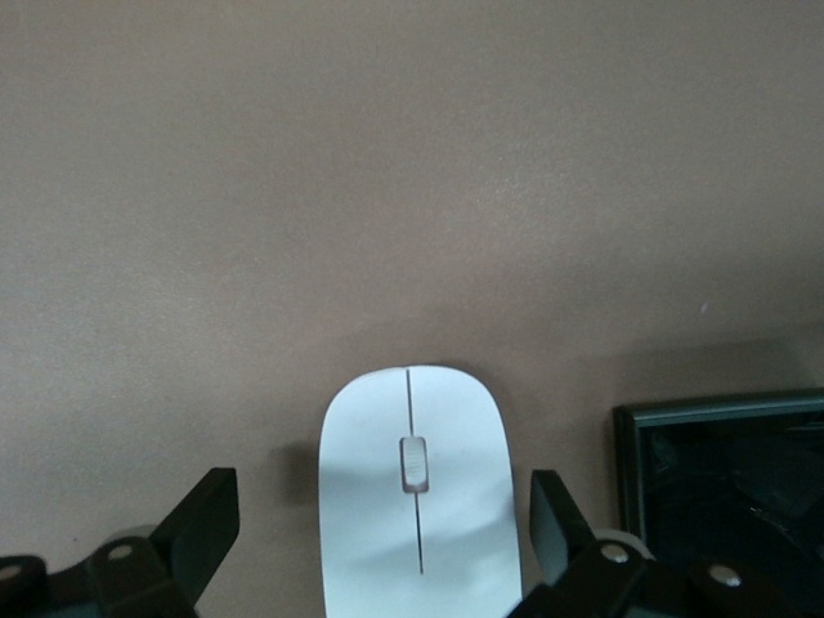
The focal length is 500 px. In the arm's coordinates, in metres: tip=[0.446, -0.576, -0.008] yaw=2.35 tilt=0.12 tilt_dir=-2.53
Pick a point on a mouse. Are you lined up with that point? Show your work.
Mouse: pixel (416, 496)
Where the gripper would land: (384, 503)
Offset right in the picture ~ 0.011 m
Offset up in the picture ~ 0.011 m
Picture right, in the arm's axes = (cos(yaw), sin(yaw)) = (cos(2.35), sin(2.35)) = (-0.703, 0.711)
Picture up, in the arm's axes = (-sin(yaw), cos(yaw)) = (-0.711, -0.703)
Move = offset right * picture right + offset up * picture up = 0.011 * (-0.703, 0.711) + 0.011 * (-0.711, -0.703) = (-0.016, 0.000) m
Target = tip + move = (0.446, -0.576) + (-0.016, 0.000) = (0.430, -0.576) m
Length of the move = sqrt((-0.016)**2 + 0.000**2) = 0.016 m
Lined up (within 0.02 m)? 0.016 < 0.02, so yes
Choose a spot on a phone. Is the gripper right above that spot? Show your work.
Phone: pixel (729, 483)
Where the gripper would land: (384, 503)
Offset right in the picture ~ 0.105 m
Offset up in the picture ~ 0.008 m
Picture right, in the arm's axes = (cos(yaw), sin(yaw)) = (cos(2.35), sin(2.35)) = (-0.703, 0.711)
Picture up, in the arm's axes = (-sin(yaw), cos(yaw)) = (-0.711, -0.703)
Move = offset right * picture right + offset up * picture up = 0.105 * (-0.703, 0.711) + 0.008 * (-0.711, -0.703) = (-0.080, 0.069) m
Target = tip + move = (0.446, -0.576) + (-0.080, 0.069) = (0.366, -0.507) m
Length of the move = sqrt((-0.080)**2 + 0.069**2) = 0.106 m
Lined up (within 0.02 m)? 0.106 >= 0.02, so no
